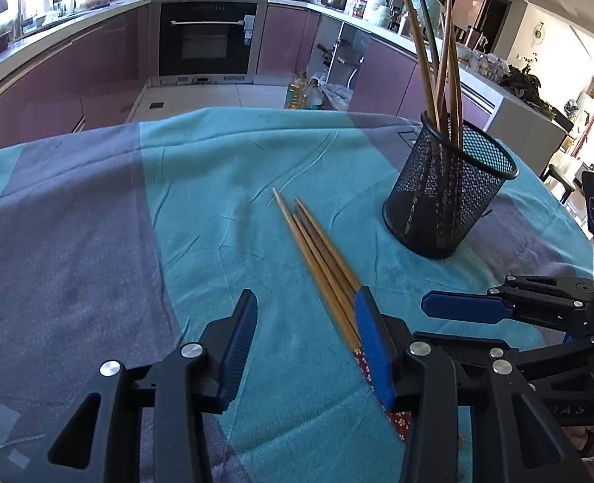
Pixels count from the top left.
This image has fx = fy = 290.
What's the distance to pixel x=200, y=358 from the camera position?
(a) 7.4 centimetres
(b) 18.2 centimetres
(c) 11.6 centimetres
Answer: (a)
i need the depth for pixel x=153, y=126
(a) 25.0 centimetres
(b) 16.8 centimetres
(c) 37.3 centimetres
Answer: (a)
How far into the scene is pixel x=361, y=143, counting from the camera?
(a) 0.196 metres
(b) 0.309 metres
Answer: (b)
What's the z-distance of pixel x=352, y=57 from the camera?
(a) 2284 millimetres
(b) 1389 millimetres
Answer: (b)
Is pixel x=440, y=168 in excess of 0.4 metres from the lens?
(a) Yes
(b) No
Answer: (b)
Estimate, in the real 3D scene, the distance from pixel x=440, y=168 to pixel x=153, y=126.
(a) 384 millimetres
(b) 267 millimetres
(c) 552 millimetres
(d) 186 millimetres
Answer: (b)
